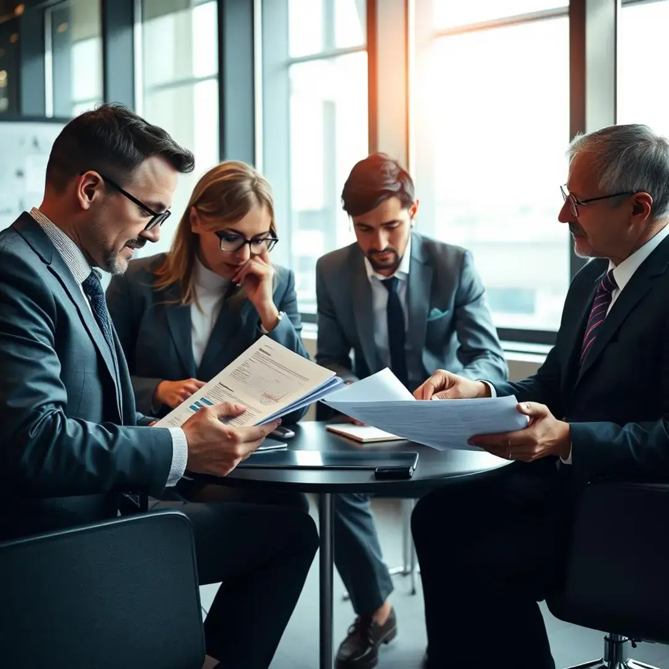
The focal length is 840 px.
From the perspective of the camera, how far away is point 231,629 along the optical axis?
1.98 metres

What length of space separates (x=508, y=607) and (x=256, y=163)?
431cm

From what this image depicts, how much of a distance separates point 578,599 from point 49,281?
1.25 meters

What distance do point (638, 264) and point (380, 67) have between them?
9.25 feet

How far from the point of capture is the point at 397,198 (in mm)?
2951

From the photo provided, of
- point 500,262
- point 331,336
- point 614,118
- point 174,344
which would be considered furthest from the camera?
point 500,262

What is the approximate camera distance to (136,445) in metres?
1.55

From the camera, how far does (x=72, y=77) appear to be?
6945mm

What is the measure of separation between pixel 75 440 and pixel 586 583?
107 centimetres

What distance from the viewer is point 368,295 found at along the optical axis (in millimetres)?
3111

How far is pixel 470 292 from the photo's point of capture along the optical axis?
308 cm

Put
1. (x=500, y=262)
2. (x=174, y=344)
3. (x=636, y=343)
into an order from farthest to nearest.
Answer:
(x=500, y=262) → (x=174, y=344) → (x=636, y=343)

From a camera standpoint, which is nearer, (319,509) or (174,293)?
(319,509)

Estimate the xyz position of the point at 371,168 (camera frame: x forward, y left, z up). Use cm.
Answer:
(296, -13, 59)

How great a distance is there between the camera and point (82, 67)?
22.4 ft

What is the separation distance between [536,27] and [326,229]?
6.52 ft

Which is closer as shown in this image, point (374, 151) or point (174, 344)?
point (174, 344)

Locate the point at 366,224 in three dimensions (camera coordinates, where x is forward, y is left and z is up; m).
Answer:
(2.96, -0.11, 0.39)

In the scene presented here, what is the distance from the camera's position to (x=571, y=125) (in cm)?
376

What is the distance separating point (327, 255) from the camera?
325cm

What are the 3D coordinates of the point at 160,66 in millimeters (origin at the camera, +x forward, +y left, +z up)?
(6359, 1315, 2027)

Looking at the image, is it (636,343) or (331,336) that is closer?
(636,343)

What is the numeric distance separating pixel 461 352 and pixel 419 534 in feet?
3.31
